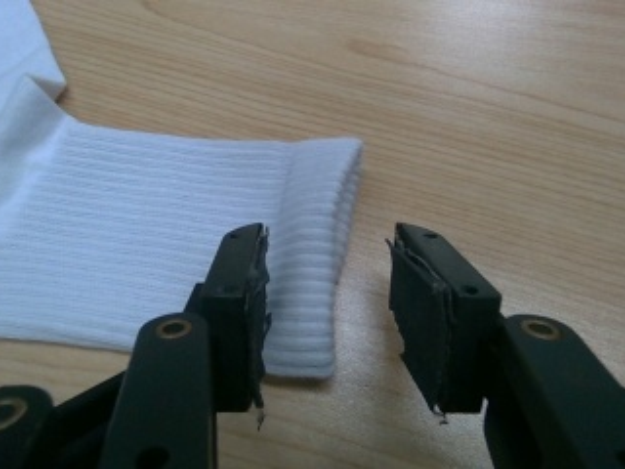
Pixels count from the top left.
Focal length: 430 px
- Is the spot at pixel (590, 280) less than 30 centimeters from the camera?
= Yes.
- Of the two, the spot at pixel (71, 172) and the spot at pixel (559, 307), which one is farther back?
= spot at pixel (71, 172)
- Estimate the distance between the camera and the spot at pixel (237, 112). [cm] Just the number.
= 15
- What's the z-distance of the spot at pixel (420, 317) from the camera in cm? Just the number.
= 8
